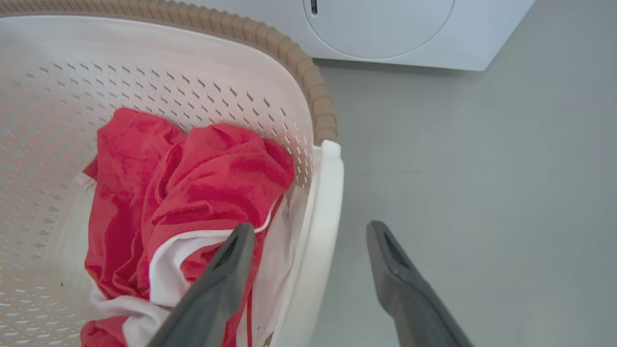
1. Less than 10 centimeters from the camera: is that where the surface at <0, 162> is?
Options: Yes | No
No
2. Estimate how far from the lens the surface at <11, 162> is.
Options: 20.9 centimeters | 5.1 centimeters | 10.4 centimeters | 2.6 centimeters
20.9 centimeters
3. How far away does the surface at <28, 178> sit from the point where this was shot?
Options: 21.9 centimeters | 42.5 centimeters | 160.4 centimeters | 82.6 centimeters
21.9 centimeters
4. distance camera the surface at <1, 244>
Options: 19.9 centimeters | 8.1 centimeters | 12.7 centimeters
19.9 centimeters
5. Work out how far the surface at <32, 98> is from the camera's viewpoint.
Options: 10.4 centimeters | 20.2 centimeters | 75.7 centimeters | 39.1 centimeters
20.2 centimeters
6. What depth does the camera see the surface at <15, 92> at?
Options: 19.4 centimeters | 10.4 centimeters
19.4 centimeters
